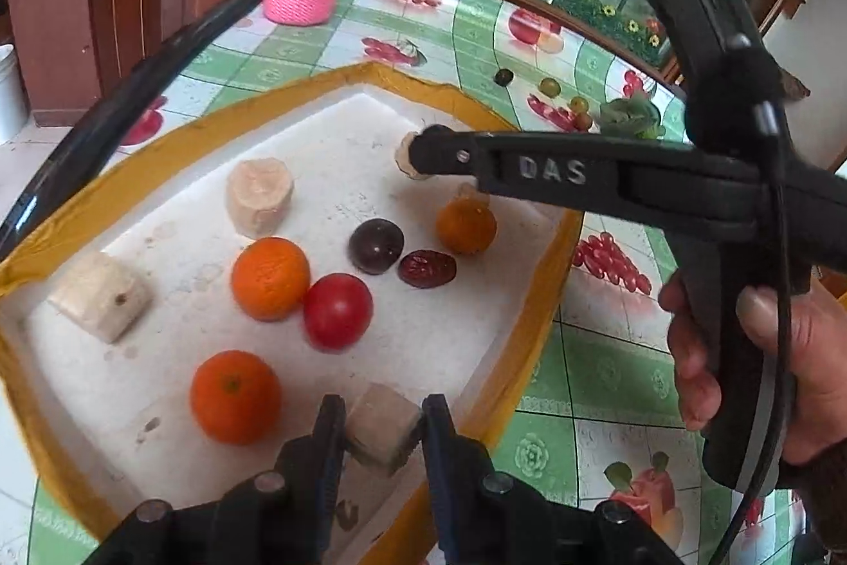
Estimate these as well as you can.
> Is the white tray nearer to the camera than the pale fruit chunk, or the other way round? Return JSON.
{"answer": "pale fruit chunk"}
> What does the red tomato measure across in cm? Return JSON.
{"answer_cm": 2.9}
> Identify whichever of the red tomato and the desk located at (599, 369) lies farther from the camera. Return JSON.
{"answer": "desk"}
